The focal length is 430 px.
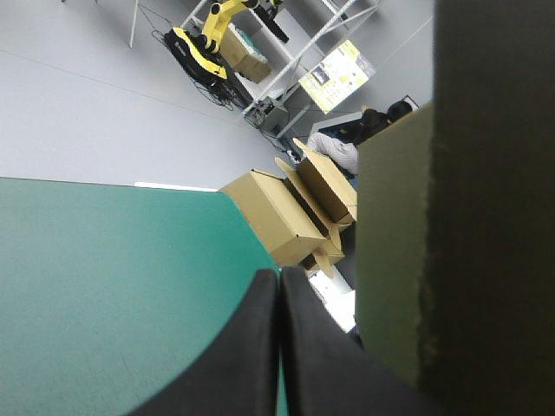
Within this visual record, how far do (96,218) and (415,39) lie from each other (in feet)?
14.560

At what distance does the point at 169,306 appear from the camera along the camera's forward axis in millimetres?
646

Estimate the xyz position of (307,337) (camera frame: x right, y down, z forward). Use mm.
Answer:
(6, 28, 81)

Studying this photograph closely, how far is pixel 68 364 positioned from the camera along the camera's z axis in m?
0.474

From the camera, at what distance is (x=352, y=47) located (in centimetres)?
467.5

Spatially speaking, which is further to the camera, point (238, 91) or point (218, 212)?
point (238, 91)

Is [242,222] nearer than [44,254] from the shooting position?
No

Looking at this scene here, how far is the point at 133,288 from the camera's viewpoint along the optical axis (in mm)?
618

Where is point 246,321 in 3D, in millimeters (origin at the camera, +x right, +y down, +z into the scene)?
(-6, 27, 88)

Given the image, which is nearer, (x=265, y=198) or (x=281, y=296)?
(x=281, y=296)

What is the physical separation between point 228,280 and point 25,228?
366 mm

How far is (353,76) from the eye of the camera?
470.7 centimetres

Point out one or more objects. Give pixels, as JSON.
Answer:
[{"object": "board", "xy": [486, 217]}]

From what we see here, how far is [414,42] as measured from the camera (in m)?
4.447

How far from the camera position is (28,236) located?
546 millimetres

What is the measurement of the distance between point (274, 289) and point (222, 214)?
872mm

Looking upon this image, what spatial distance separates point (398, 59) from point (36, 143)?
363.1cm

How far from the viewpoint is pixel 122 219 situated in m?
0.700
